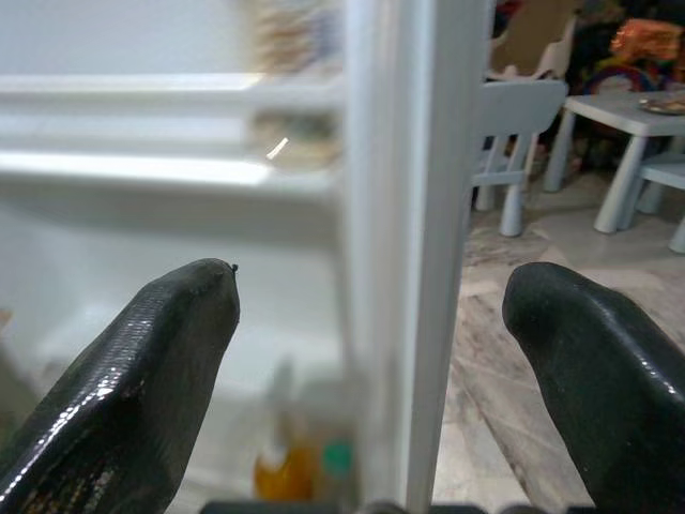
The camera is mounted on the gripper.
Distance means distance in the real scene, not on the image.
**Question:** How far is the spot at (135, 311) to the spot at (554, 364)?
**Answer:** 0.080 metres

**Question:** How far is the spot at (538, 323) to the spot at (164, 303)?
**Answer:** 0.075 metres

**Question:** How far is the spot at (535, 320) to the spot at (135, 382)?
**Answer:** 0.077 metres

